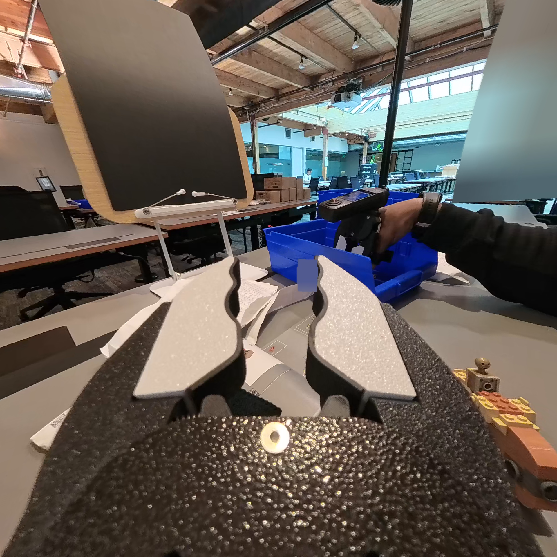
- Say how far the point at 498,314 is from the point at 217,132. Use cm. Roughly is fine.
- Roughly 64 cm in a straight line.
- If I'm looking through this camera, how far away is the point at 436,8 in cm? Roughly is fine.
- I'd say 372 cm.
- the depth at the point at 498,314 in cm? Roughly is fine.
- Depth: 37 cm.
- Has the point at 366,410 got more than 4.3 cm of space between it and the camera? Yes or no?
- Yes.
- What's the distance from my viewpoint to the point at 217,132 in cm? Roughly is fine.
- It's about 53 cm away.
- I'd like to know which is nearer the camera: the point at 239,381 or the point at 492,229.
- Closer: the point at 239,381
